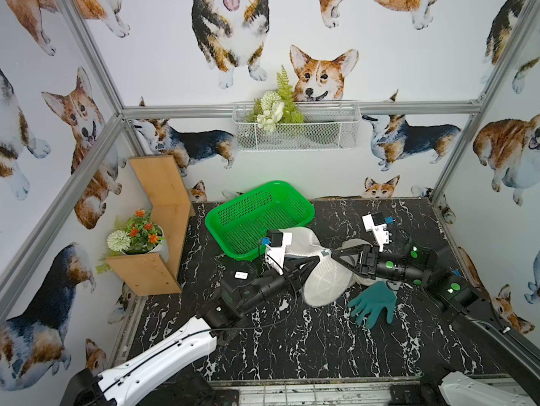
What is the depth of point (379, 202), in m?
1.249
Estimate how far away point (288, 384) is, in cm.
79.7
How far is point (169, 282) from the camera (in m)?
0.915
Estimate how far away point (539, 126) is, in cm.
76.7
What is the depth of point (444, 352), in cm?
84.3
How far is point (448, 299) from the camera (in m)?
0.511
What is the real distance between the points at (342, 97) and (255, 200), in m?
0.506
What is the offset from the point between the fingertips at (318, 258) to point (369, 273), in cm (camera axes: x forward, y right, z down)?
-8.8, 9.6, 2.0
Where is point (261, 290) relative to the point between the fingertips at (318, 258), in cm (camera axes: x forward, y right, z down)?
-7.3, -12.5, 5.7
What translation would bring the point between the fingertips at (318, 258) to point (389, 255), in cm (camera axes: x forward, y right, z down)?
-6.2, 14.4, -1.4
